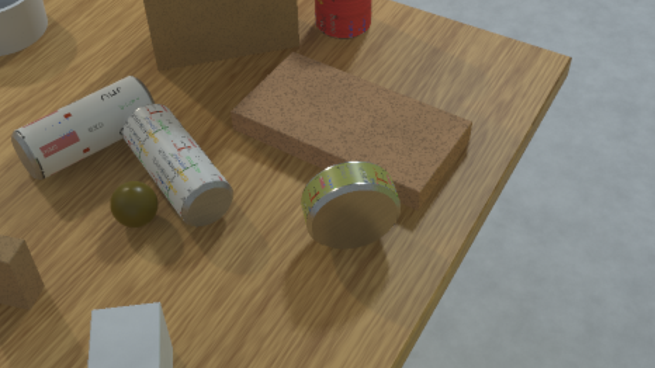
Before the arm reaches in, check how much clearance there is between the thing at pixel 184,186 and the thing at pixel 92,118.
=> Approximately 0.2 inches.
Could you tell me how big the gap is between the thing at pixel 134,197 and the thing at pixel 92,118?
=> Approximately 2.7 inches.
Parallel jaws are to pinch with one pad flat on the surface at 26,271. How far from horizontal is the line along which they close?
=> Approximately 0 degrees.
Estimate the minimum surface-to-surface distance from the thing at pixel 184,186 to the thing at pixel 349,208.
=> Approximately 2.7 inches.
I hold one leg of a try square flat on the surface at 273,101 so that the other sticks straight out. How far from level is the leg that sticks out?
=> Approximately 90 degrees.
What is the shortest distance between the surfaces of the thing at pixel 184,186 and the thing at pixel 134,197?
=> Approximately 0.3 inches.
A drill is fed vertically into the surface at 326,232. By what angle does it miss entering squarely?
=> Approximately 90 degrees.
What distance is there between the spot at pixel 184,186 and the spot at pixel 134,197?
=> Approximately 1.8 inches.
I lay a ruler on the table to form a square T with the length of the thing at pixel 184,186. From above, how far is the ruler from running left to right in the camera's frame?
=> Approximately 32 degrees.
